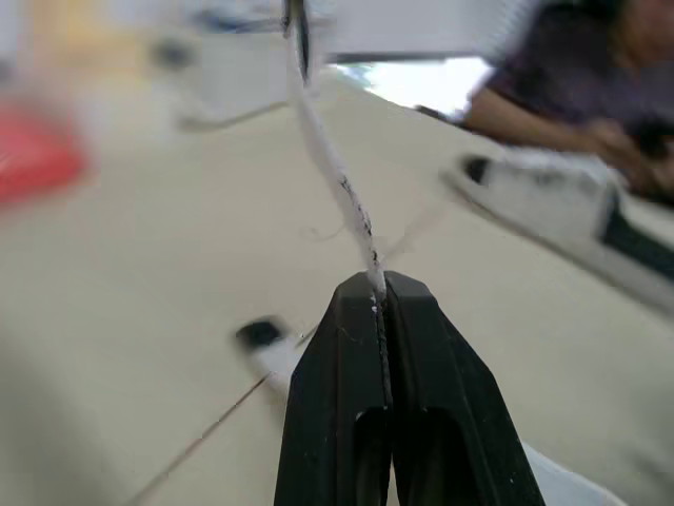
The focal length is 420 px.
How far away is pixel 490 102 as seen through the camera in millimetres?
903

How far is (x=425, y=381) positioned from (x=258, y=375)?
0.524 feet

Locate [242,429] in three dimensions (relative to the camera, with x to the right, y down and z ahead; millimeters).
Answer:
(-42, 78, 184)

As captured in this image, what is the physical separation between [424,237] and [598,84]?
764mm

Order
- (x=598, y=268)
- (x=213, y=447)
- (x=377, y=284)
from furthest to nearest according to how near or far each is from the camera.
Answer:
(x=598, y=268) > (x=213, y=447) > (x=377, y=284)

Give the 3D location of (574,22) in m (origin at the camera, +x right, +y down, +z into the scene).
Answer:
(0.488, -0.476, 0.846)

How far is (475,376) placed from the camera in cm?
6.5

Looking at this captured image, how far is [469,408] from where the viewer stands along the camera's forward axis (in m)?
0.060

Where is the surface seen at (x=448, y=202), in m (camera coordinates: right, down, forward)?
(0.102, -0.047, 0.386)

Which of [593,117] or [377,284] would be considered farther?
[593,117]

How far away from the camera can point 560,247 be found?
348 millimetres

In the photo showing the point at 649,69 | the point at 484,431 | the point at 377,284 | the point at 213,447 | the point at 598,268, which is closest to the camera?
the point at 484,431

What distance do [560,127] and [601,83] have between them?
0.395 feet

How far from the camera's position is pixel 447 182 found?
0.420 m

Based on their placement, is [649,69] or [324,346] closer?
[324,346]

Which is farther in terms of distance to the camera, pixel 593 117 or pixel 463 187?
pixel 593 117

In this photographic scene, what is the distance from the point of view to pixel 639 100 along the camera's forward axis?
817mm

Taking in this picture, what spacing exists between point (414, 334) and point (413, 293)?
0.012 meters

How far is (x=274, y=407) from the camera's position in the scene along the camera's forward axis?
19.5 centimetres

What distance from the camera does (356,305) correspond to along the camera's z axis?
76 millimetres

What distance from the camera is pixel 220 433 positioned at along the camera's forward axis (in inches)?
7.12

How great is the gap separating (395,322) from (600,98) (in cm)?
98.4
